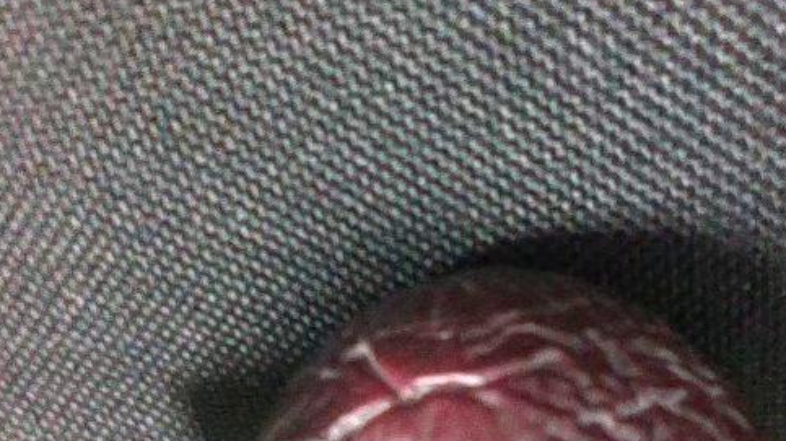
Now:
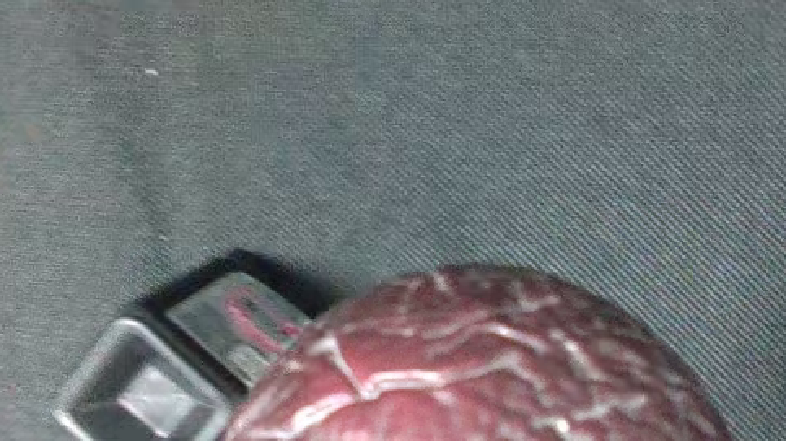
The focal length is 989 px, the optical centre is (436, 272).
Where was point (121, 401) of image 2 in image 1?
out of view
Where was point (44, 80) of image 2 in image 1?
out of view
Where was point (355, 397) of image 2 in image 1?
moved
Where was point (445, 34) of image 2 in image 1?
out of view
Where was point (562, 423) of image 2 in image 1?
moved
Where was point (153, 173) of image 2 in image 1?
out of view
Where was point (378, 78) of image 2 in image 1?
out of view
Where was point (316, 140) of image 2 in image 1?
out of view
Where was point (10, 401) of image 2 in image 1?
out of view
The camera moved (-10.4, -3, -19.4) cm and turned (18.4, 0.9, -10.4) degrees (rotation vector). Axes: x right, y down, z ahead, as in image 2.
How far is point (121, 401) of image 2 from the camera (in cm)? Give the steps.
Match in image 1: out of view, so can't triangulate
Estimated depth ~ 25.8 cm
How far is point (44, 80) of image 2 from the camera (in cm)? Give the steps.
Match in image 1: out of view, so can't triangulate
Estimated depth ~ 31.0 cm
